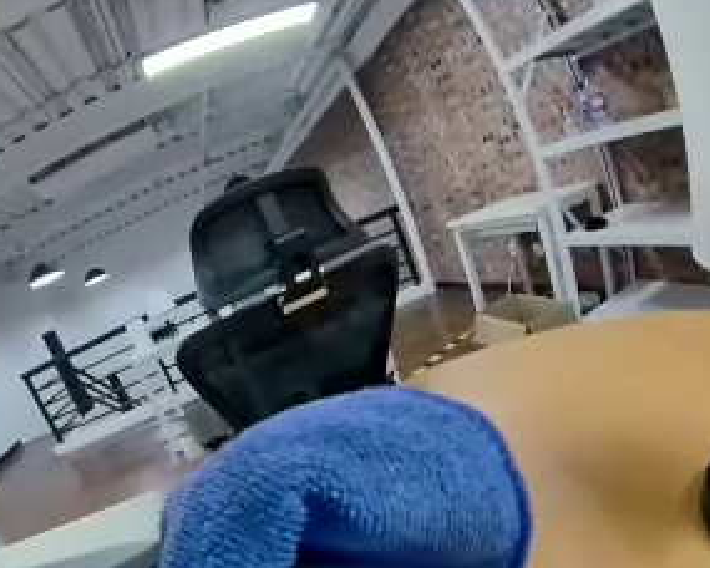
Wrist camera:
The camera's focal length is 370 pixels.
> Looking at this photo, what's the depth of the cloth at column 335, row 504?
roughly 0.2 ft
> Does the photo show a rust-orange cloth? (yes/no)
no
